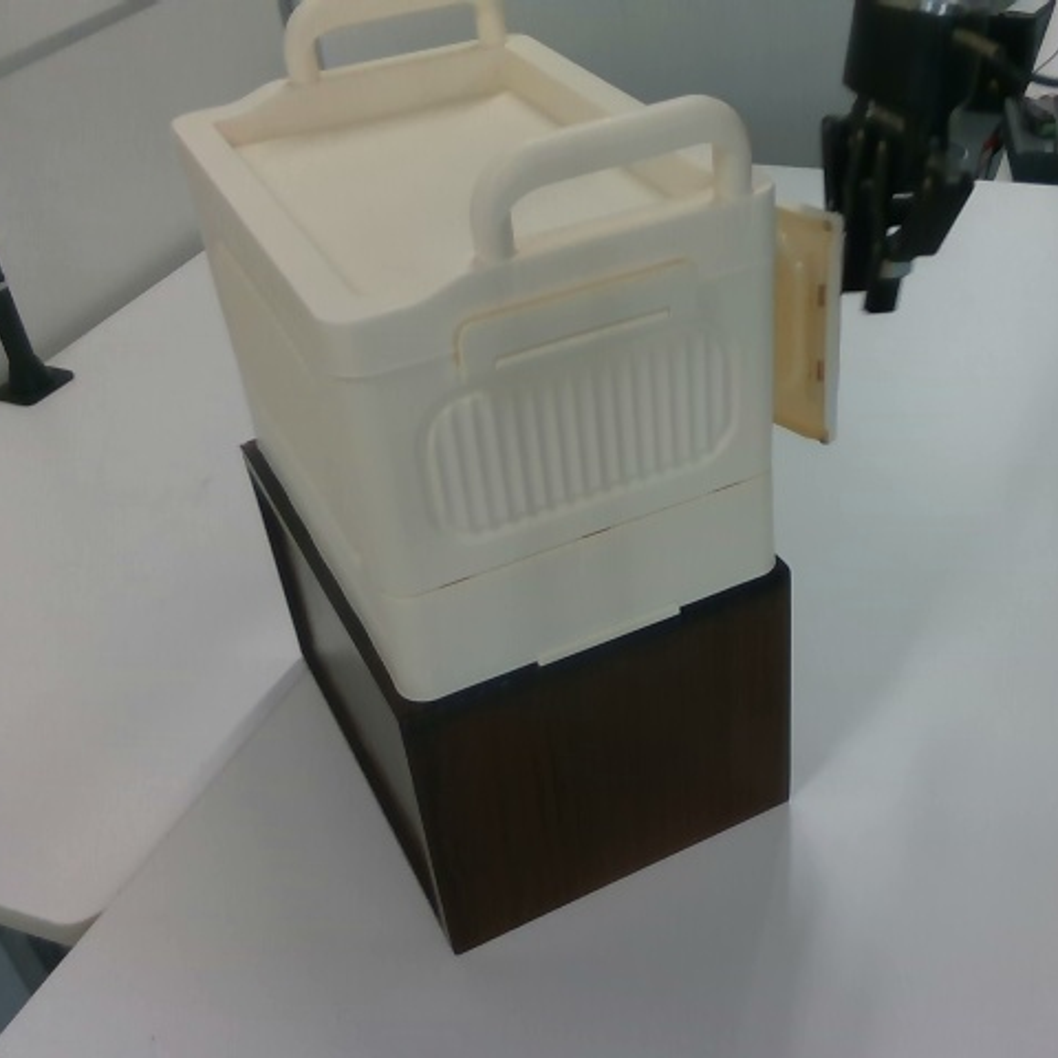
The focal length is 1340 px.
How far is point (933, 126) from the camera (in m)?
0.75
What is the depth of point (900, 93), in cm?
74.2
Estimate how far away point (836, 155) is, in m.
0.83
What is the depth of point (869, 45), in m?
0.74
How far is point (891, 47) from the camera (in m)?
0.73
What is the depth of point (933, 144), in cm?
75.7
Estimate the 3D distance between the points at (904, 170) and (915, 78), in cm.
5.3
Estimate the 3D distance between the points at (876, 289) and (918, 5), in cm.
16.5
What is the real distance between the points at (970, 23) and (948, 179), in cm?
8.7
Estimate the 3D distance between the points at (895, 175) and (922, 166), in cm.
1.6
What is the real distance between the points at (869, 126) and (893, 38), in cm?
6.8
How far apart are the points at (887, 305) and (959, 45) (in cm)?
15.6
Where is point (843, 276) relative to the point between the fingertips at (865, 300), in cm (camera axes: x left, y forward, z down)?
1.4, 0.2, -1.6
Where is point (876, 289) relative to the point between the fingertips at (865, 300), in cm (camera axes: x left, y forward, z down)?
-0.3, -2.5, -0.2
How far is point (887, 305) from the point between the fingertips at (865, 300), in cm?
2.6
